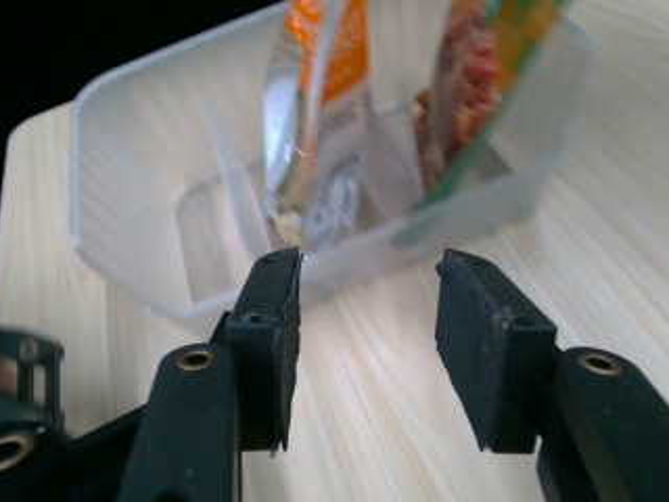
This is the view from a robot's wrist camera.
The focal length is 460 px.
Please tell me whether the spot at column 82, row 166 or the spot at column 222, row 155 is farther from the camera. The spot at column 222, row 155
What's the as-the-crow-flies distance from the spot at column 544, row 275 to the spot at column 72, row 413? Use cm. 26.5 cm
Answer this for the image: the spot at column 28, row 392 closer to the camera than the spot at column 517, row 95? Yes
What depth does the camera see the spot at column 72, row 413 at? Use cm. 24.5 cm
How far off is the spot at column 128, row 237 from whoever took this picture? Use cm. 23.4 cm
How far back from the lens is the spot at column 544, row 275? Use cm. 23.9 cm
